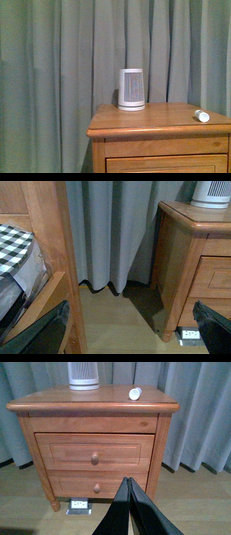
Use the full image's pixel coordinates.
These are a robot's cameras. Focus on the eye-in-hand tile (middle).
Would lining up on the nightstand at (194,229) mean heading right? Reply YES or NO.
YES

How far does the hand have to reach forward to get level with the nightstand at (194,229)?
31.0 centimetres

